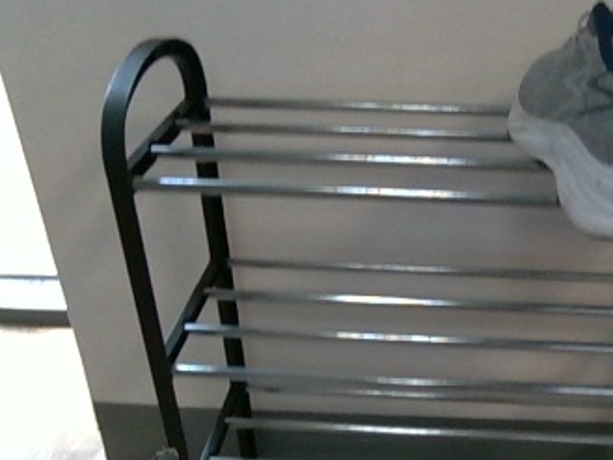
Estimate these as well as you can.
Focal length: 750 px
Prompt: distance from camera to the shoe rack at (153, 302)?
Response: 0.469 meters

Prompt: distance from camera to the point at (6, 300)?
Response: 1.322 meters

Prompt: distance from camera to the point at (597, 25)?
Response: 0.376 meters

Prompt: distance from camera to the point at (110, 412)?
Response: 0.776 meters

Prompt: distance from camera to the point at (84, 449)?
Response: 1.082 meters

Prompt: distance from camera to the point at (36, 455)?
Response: 1.082 meters

